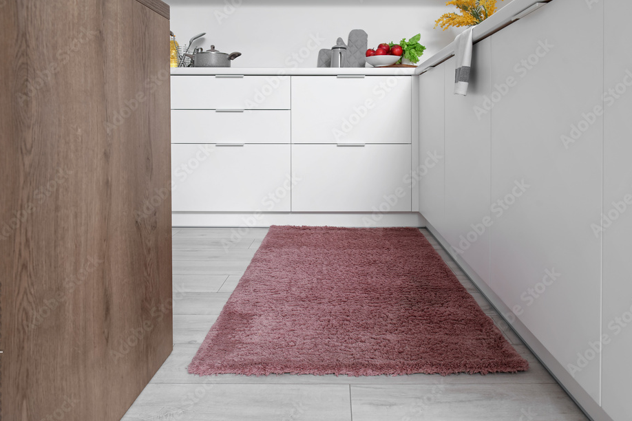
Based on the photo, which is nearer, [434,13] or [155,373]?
[155,373]

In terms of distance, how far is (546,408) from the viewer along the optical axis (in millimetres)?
1019

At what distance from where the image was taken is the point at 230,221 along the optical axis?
317 cm

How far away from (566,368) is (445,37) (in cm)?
310

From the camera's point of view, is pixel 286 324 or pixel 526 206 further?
pixel 286 324

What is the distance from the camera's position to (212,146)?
3.11 metres

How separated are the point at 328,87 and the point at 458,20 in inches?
38.7

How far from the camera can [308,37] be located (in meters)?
3.69

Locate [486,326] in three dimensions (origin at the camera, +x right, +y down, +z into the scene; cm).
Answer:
(48, 33, 144)

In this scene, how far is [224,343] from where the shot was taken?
135 cm

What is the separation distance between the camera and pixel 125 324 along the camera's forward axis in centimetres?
102

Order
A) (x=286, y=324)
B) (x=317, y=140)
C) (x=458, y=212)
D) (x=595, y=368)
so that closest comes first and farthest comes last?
(x=595, y=368)
(x=286, y=324)
(x=458, y=212)
(x=317, y=140)

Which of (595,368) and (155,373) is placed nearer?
(595,368)

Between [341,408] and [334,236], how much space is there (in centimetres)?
174

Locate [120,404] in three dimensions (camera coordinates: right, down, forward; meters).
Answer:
(-0.37, 0.37, 1.00)

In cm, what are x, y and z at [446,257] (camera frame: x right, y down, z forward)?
(59, 21, 233)

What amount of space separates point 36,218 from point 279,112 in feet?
8.03

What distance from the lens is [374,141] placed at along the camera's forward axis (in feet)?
10.1

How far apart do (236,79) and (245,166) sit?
52 centimetres

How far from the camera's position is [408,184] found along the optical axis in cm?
309

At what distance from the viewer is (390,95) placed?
3044 millimetres

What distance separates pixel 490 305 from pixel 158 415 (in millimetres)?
1084

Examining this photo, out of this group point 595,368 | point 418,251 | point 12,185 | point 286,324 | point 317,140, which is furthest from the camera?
point 317,140
